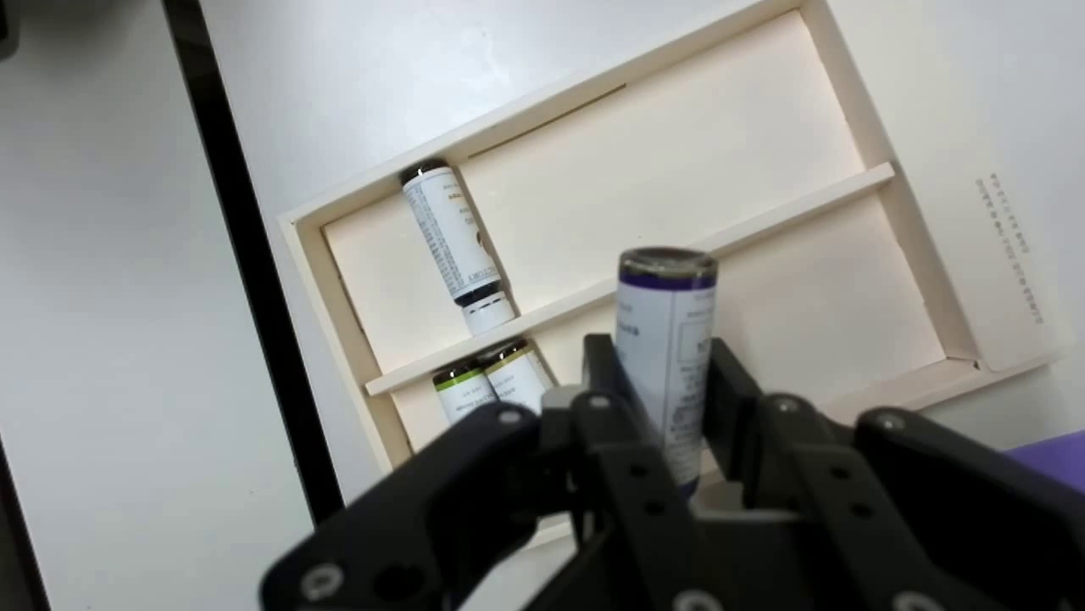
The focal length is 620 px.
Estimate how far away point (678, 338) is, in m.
0.154
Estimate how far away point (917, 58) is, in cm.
25.0
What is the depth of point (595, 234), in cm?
29.3
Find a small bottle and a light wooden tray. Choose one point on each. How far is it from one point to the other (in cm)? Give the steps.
Small bottle: at (442, 215), depth ≈ 27.6 cm
Light wooden tray: at (770, 142), depth ≈ 28.3 cm
Difference across the image ≈ 15.1 cm
Depth difference = 28.3 − 27.6 = 0.7 cm
Total distance = √(difference across the image² + depth difference²) = √(15.1² + 0.7²) = 15.1 cm
